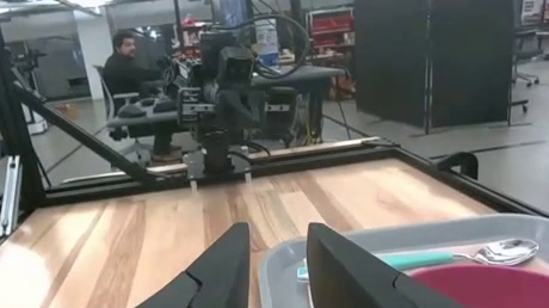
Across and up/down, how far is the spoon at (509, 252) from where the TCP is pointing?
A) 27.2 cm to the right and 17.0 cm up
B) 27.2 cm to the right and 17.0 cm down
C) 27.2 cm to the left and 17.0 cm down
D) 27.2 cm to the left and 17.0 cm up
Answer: B
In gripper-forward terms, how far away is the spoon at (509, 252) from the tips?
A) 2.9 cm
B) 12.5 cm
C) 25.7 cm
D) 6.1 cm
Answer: C
